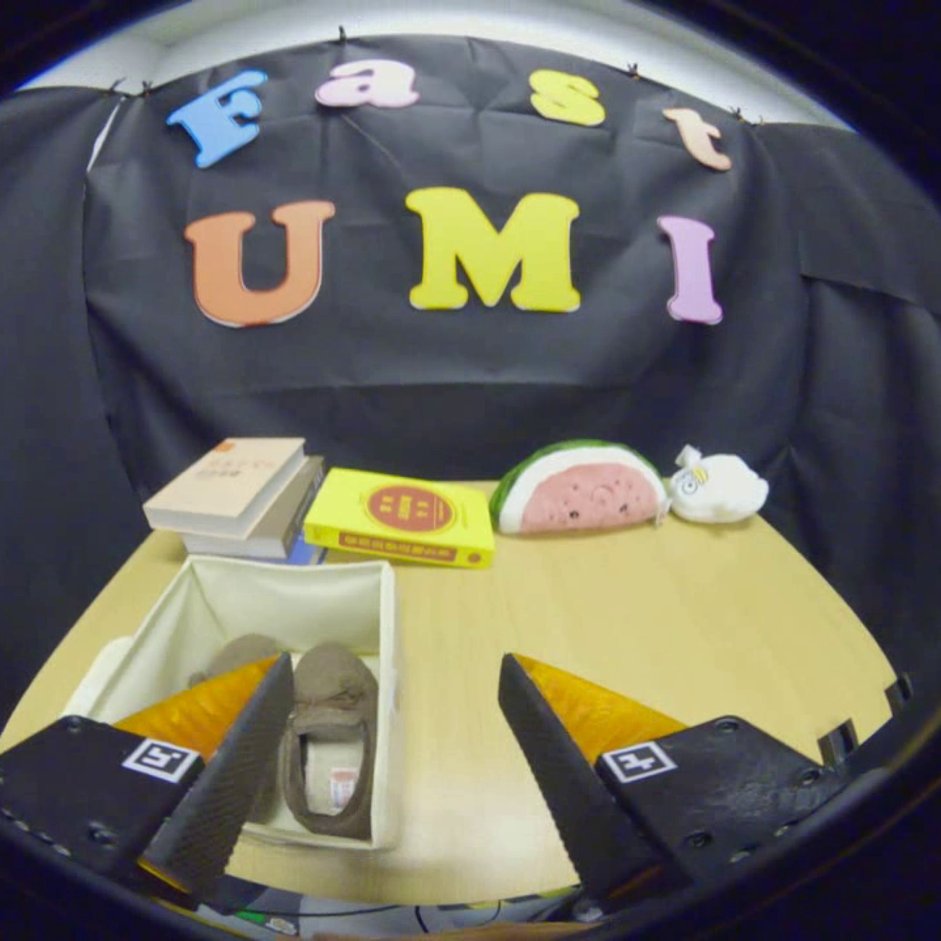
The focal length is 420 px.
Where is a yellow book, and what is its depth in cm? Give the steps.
Location: (380, 514)
Edge pixels: (312, 504), (492, 532)
Apparent size = sqrt((492 - 312)**2 + (532 - 504)**2) = 182 px
Real size ~ 26.4 cm
Distance from the camera = focal length * real size / apparent size = 420 * 26.4 / 182 = 60.9 cm
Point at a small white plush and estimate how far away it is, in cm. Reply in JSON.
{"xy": [718, 492], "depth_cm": 60.0}
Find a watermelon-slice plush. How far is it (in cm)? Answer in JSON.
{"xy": [584, 485], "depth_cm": 61.4}
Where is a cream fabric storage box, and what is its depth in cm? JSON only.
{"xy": [311, 605], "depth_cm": 34.5}
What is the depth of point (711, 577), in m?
0.512
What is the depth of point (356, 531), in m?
0.557
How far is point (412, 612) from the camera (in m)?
0.488
